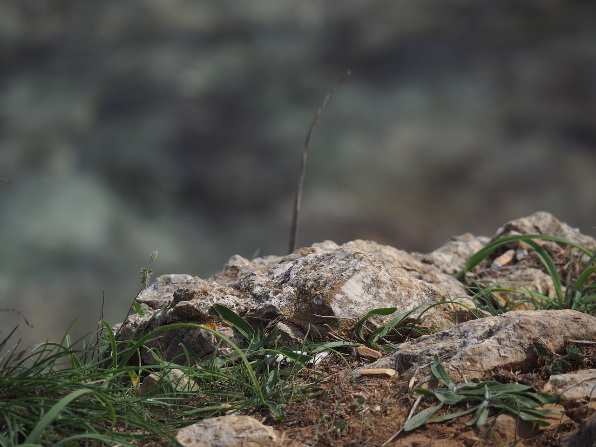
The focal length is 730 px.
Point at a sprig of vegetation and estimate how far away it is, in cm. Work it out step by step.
Pixel: (480, 400)
Endpoints: (414, 389), (556, 402)
Span in pixels = √((556 − 414)² + (402 − 389)²) = 143 px
True span ≈ 12.7 cm
Depth = focal length × true span / span in pixels = 730 × 12.7 / 143 = 64.8 cm
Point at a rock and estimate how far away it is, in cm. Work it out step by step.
Pixel: (299, 295)
Endpoints: (130, 317), (457, 281)
Span in pixels = √((457 − 130)² + (317 − 281)²) = 329 px
True span ≈ 37.6 cm
Depth = focal length × true span / span in pixels = 730 × 37.6 / 329 = 83.4 cm
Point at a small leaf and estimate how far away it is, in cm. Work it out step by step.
Pixel: (372, 314)
Endpoints: (356, 330), (396, 308)
Span in pixels = √((396 − 356)² + (330 − 308)²) = 46 px
True span ≈ 4.9 cm
Depth = focal length × true span / span in pixels = 730 × 4.9 / 46 = 77.8 cm
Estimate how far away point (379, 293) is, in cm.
82.4
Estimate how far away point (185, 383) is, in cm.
73.6
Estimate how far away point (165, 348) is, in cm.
84.0
